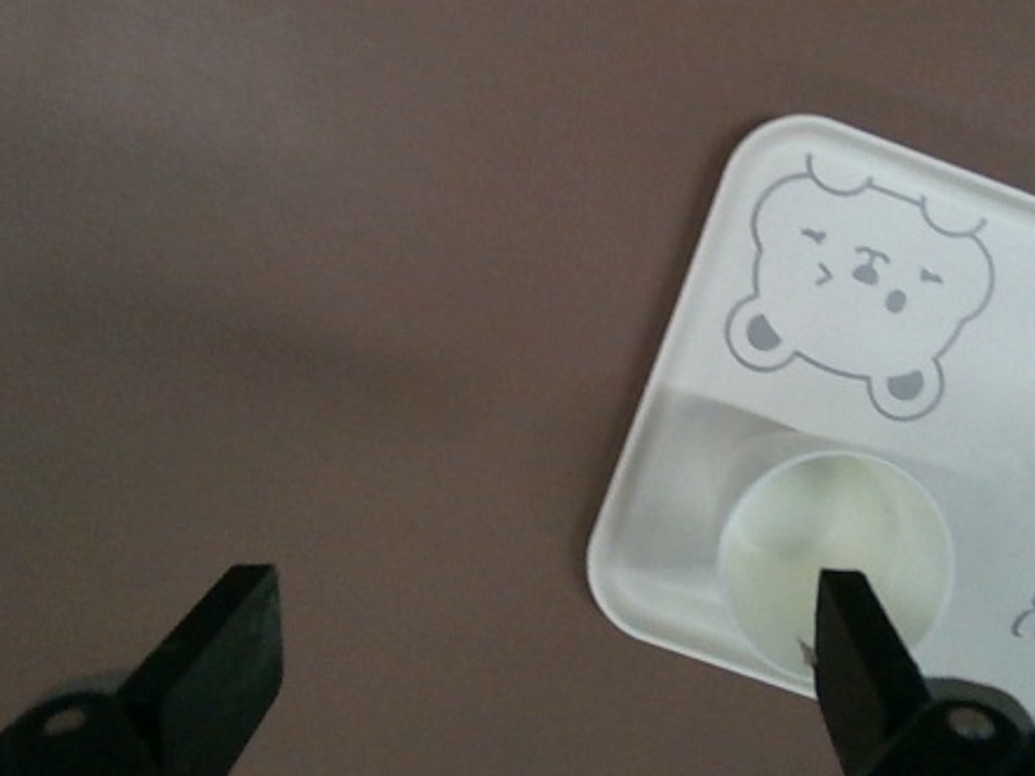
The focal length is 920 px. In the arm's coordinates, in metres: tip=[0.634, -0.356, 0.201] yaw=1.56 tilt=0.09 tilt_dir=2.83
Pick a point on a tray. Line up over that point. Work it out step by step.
Tray: pixel (935, 382)
Spot straight below the gripper: (567, 426)
Offset right in the picture ≈ 0.152 m
Offset up in the picture ≈ 0.016 m
Picture right, in the arm's axes = (cos(yaw), sin(yaw)) = (cos(1.56), sin(1.56)) = (0.011, 1.000)
Picture up, in the arm's axes = (-sin(yaw), cos(yaw)) = (-1.000, 0.011)
Move = offset right * picture right + offset up * picture up = 0.152 * (0.011, 1.000) + 0.016 * (-1.000, 0.011) = (-0.014, 0.152) m
Target = tip + move = (0.634, -0.356) + (-0.014, 0.152) = (0.620, -0.204) m
Distance to move = sqrt((-0.014)^2 + 0.152^2) = 0.153 m
Already lined up (within 0.02 m)? 0.153 >= 0.02, so no
